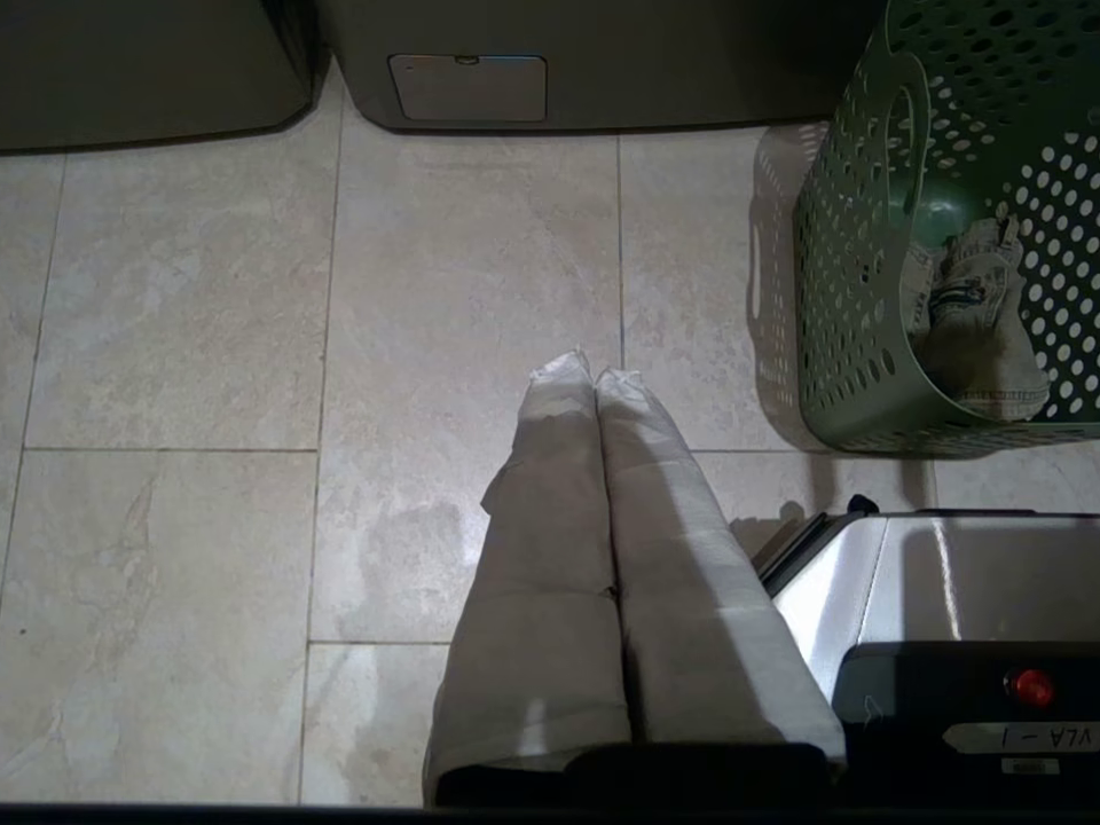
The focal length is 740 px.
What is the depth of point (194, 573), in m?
0.842
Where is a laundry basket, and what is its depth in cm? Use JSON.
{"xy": [1055, 110], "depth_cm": 72.8}
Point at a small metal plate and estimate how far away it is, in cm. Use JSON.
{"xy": [455, 87], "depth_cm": 81.5}
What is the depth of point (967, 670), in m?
0.545
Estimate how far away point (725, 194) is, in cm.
89.8
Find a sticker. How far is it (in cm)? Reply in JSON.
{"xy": [979, 737], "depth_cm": 53.9}
